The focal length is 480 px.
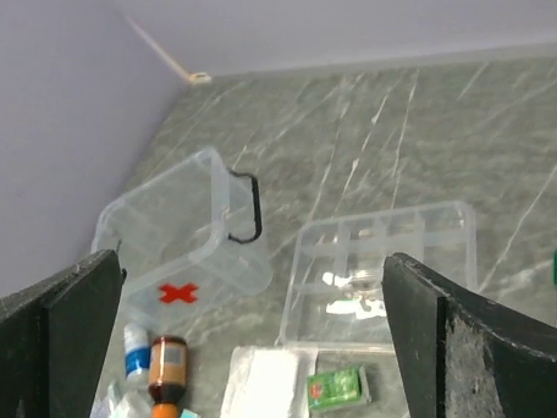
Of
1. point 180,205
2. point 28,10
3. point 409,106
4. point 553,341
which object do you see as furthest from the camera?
point 28,10

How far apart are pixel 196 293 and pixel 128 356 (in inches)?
5.27

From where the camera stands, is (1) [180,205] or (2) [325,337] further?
(1) [180,205]

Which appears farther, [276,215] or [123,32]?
[123,32]

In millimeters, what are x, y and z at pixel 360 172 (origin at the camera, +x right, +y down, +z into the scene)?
(105, -46, 617)

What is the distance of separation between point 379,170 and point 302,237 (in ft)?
0.42

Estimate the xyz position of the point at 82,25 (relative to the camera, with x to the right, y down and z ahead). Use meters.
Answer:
(-0.361, -0.338, 0.868)

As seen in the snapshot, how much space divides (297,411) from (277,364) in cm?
5.3

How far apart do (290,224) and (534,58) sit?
355 millimetres

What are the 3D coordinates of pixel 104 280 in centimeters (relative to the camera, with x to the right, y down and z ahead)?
(-4.8, 2.0, 13.3)

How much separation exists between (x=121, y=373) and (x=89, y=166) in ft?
1.36

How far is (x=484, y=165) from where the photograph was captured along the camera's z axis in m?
0.53

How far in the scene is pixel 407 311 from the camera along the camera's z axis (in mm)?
125

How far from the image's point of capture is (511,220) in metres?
0.48

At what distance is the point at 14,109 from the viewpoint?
802mm

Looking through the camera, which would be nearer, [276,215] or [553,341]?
[553,341]

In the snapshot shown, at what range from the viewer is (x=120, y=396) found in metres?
0.65

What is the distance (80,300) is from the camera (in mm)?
115

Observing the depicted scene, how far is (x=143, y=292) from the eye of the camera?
23.00 inches

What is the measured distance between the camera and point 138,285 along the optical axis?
0.56 meters

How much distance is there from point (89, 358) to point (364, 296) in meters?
0.43

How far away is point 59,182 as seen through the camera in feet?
2.86

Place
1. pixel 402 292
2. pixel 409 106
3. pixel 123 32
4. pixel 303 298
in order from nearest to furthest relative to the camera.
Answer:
1. pixel 402 292
2. pixel 303 298
3. pixel 409 106
4. pixel 123 32
